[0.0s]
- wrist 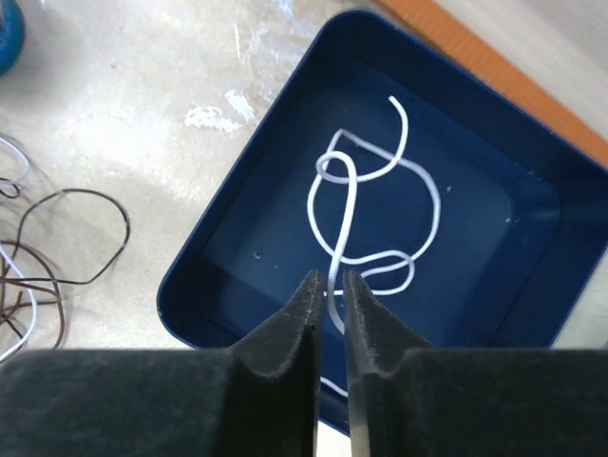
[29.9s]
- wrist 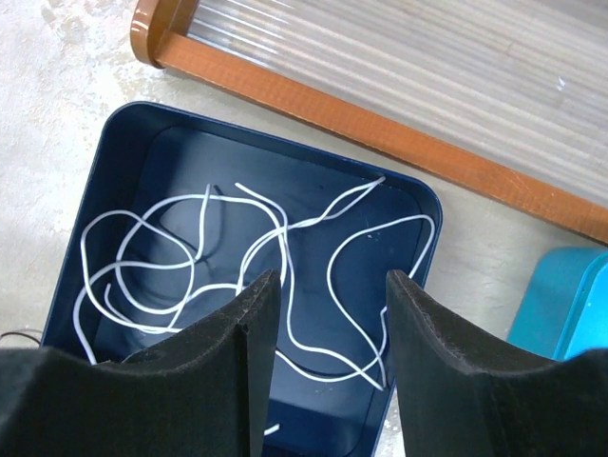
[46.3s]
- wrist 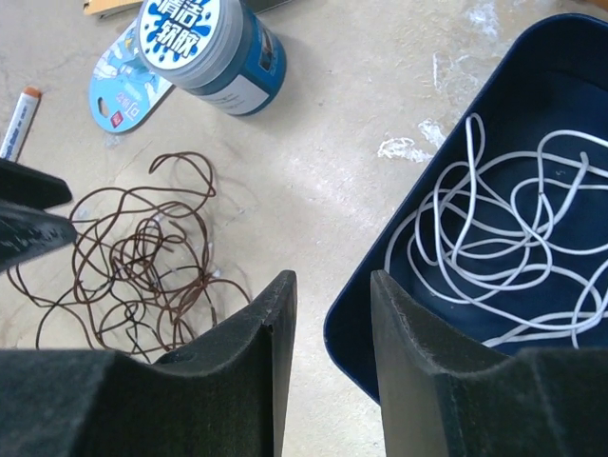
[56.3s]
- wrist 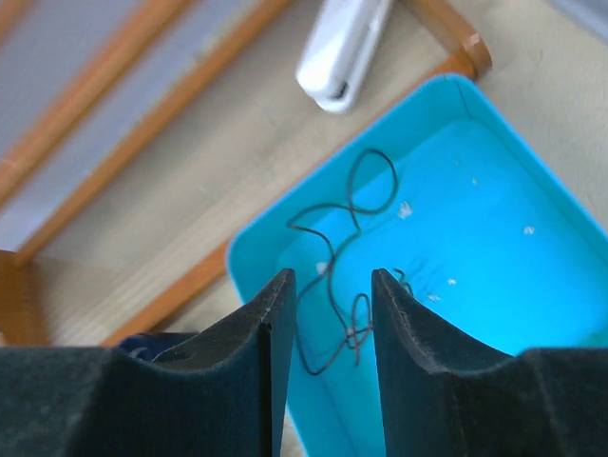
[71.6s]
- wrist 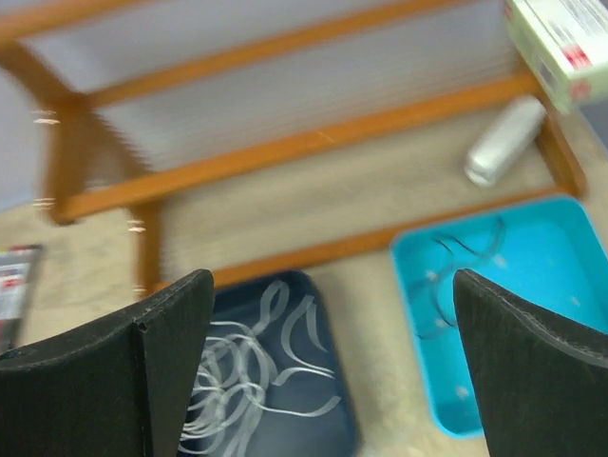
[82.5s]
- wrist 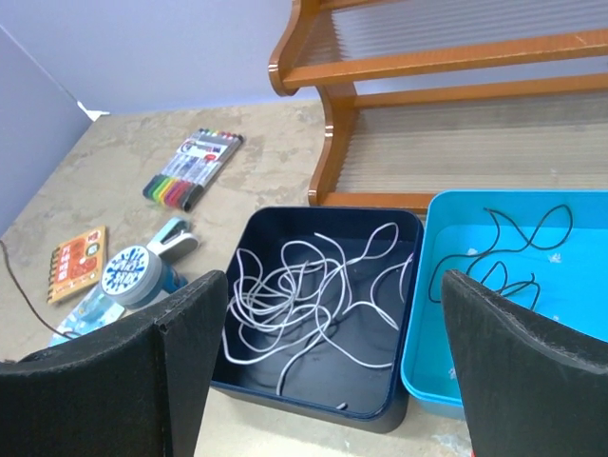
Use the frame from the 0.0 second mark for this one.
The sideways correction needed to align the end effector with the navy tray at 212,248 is 73 mm left.
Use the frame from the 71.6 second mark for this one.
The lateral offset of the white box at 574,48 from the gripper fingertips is 168 mm right.
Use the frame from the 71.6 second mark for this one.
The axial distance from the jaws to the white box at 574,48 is 199 mm.
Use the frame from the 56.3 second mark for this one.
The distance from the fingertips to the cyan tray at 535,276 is 145 mm.
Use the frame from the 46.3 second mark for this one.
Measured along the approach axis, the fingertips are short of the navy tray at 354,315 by 17 mm.
